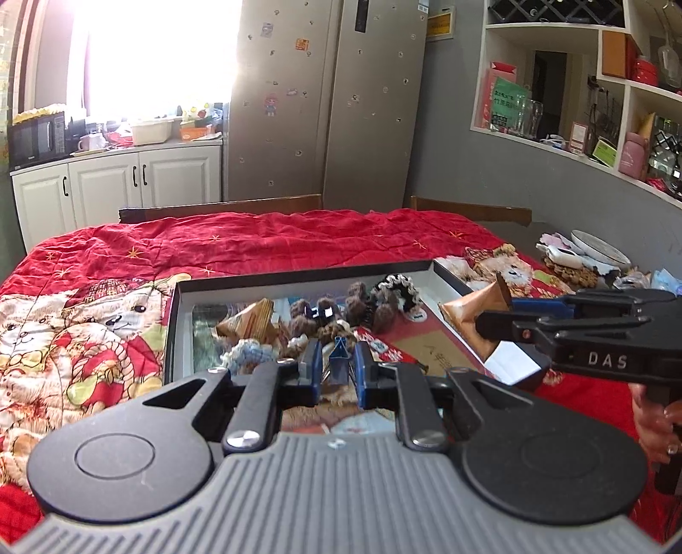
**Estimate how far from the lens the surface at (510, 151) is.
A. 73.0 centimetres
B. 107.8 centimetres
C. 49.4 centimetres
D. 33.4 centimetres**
B.

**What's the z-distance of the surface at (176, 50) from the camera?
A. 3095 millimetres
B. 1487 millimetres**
B.

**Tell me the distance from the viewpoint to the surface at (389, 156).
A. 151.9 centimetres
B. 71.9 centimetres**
A.

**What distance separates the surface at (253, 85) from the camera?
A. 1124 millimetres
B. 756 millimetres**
A.

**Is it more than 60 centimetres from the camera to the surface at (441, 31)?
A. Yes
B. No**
A.

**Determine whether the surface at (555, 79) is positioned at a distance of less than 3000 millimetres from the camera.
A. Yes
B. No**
A.

